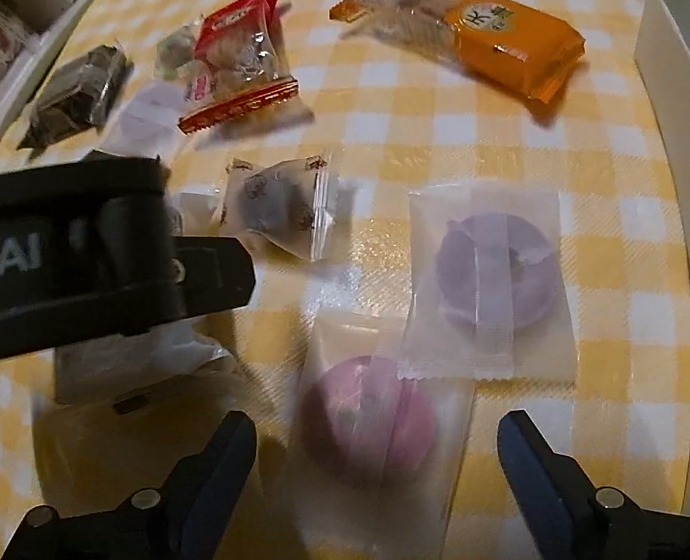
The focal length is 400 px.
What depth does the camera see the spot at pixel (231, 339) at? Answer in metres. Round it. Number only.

0.14

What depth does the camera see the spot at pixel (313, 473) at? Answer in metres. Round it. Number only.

0.12

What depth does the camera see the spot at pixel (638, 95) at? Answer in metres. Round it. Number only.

0.13

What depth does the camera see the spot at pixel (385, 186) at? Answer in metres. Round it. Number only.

0.15

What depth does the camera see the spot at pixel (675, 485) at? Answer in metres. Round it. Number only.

0.08

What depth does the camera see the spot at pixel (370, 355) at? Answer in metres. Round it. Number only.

0.13

